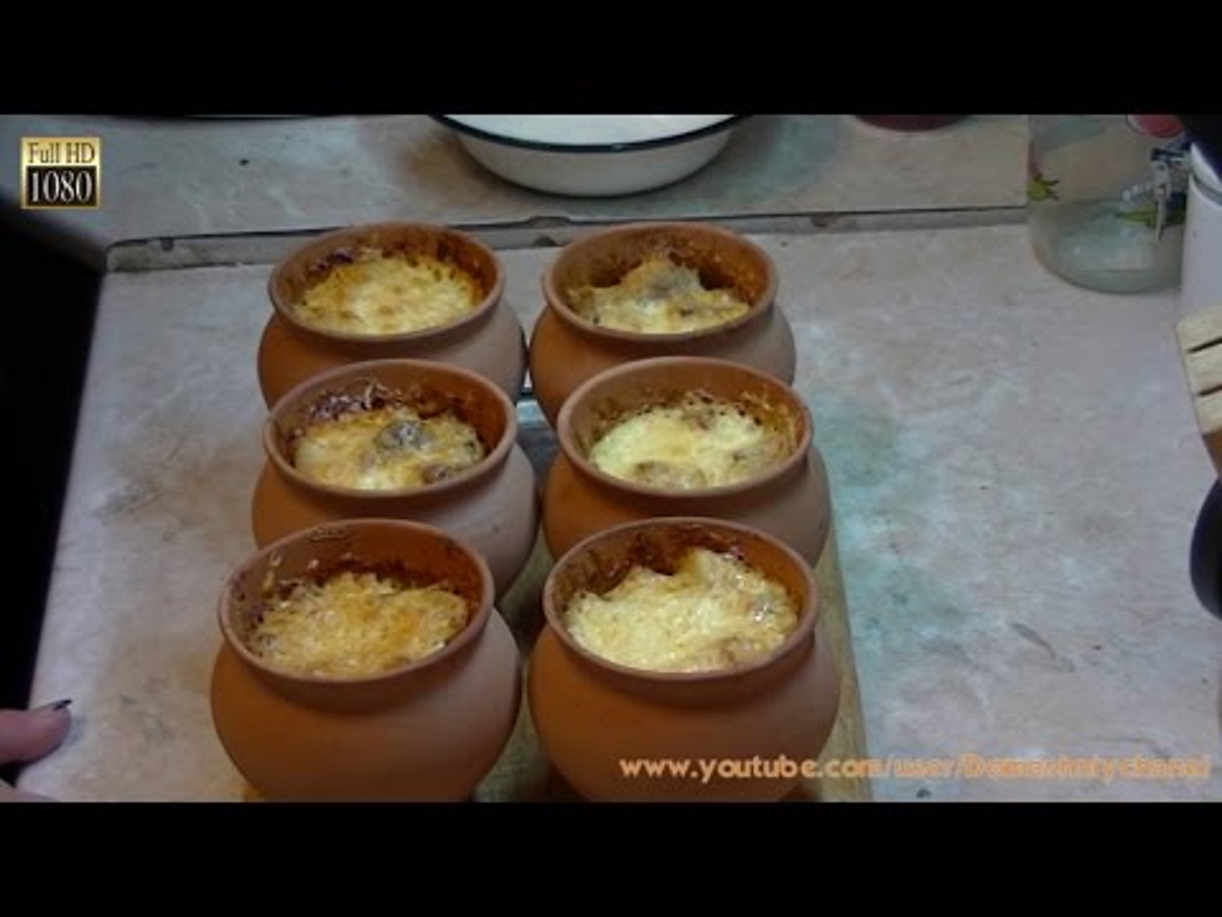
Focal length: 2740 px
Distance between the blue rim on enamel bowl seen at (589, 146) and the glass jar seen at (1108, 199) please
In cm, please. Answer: 29.3 cm.
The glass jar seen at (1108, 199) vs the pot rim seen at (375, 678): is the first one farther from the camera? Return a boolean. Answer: True
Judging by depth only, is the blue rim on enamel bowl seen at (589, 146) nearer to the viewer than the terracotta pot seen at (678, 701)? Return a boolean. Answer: False
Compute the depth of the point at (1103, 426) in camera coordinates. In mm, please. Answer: 1406 mm.
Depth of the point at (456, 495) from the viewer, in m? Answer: 1.190 m.
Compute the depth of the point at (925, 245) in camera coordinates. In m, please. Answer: 1.552 m.
